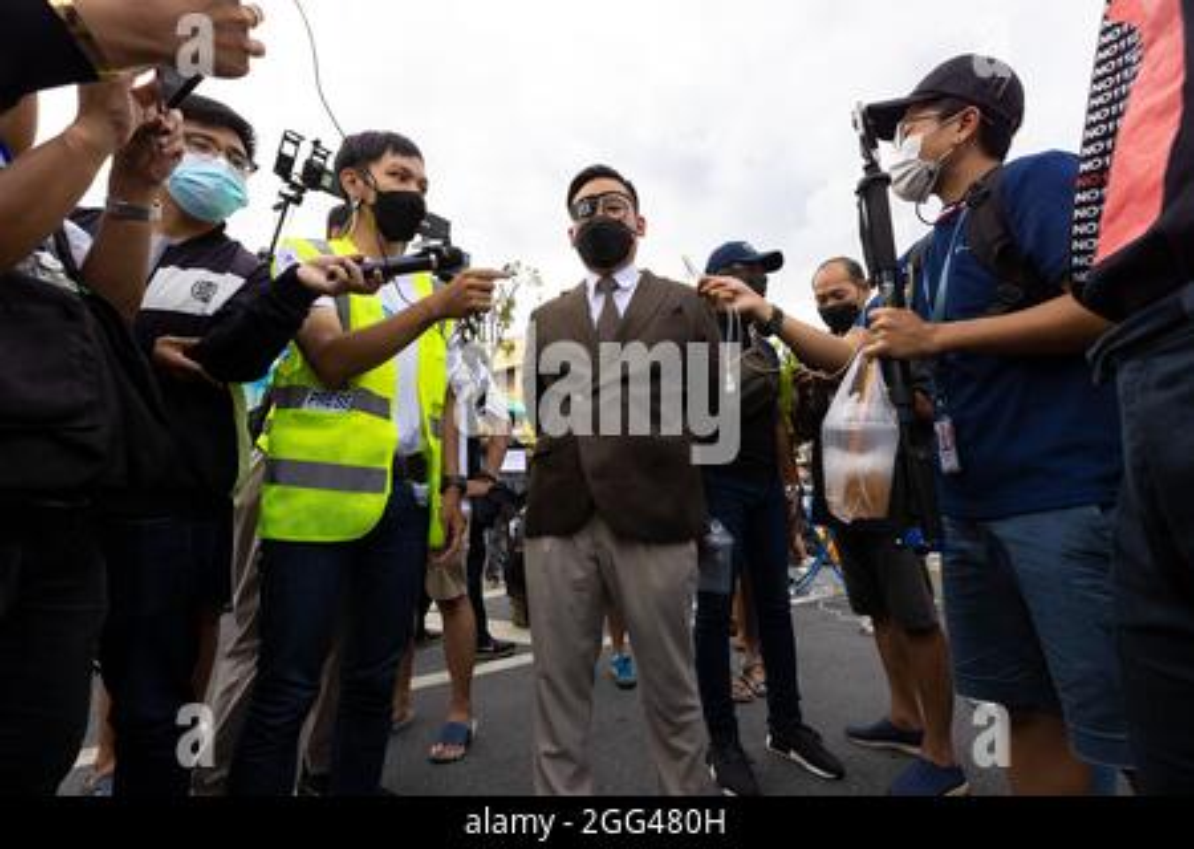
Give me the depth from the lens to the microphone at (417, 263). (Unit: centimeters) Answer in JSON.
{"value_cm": 162.6}
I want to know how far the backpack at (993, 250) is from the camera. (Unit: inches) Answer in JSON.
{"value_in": 57.1}
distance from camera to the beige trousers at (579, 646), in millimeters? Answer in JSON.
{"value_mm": 1841}
